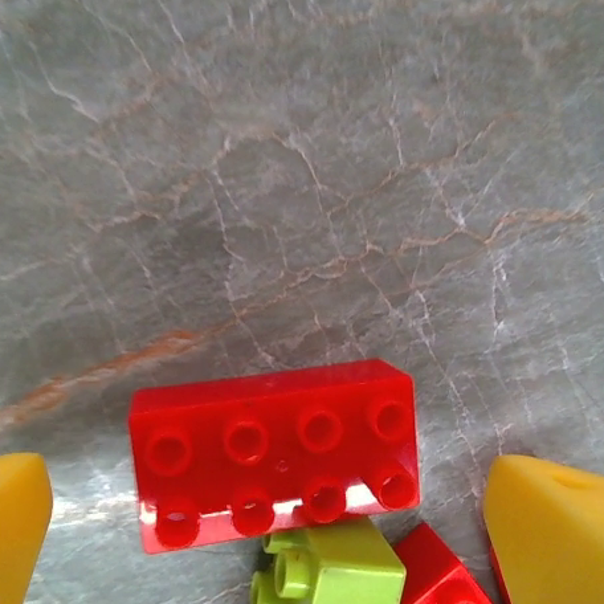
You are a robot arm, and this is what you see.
Operator: Does the hand's line of travel pass the lime brick seen at (x=334, y=566) at a distance of 1 cm or less?
Robot: No
Operator: Quick one: fingertip distance to the red eight-stud brick seen at (x=273, y=452)? In centimeters, please. No need to be exact.
Robot: 2
